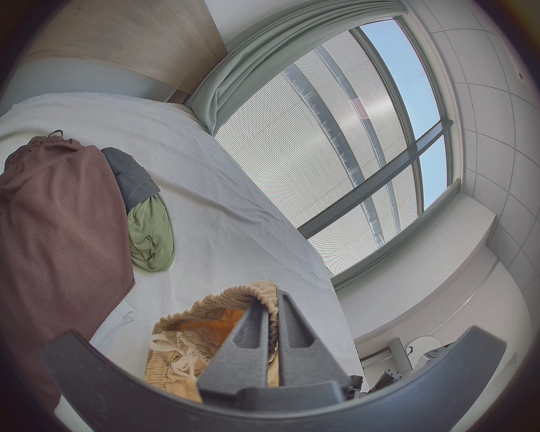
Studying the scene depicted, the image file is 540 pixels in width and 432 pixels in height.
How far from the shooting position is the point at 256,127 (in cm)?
100.4

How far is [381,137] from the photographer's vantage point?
1.104 m

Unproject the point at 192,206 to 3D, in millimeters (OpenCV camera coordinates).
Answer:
(-217, -27, 381)

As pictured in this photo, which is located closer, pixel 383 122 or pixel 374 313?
pixel 383 122

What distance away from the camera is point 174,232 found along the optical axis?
285 mm

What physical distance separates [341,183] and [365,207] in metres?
0.393

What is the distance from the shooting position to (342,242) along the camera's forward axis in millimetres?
1600

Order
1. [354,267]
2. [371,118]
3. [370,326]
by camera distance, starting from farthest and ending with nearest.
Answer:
1. [354,267]
2. [370,326]
3. [371,118]

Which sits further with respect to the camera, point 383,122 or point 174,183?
point 383,122

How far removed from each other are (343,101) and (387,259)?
1956 millimetres

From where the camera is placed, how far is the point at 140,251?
0.186 metres

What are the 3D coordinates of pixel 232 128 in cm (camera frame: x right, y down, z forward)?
(-28.2, -66.6, 98.3)

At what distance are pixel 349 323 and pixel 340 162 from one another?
1888mm

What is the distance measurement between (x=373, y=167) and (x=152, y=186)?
5.750 ft

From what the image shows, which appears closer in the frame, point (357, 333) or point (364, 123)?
point (364, 123)

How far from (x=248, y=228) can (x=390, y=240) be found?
204.0 centimetres

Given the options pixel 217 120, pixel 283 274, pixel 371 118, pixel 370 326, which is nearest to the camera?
pixel 283 274

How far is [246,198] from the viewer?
0.771 metres

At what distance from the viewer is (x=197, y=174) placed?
1.593ft

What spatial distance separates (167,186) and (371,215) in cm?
181.8

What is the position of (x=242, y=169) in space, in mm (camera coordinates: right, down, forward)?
(-207, -355, 1065)

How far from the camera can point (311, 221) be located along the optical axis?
1539 millimetres

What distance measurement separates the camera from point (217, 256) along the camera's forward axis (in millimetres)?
355
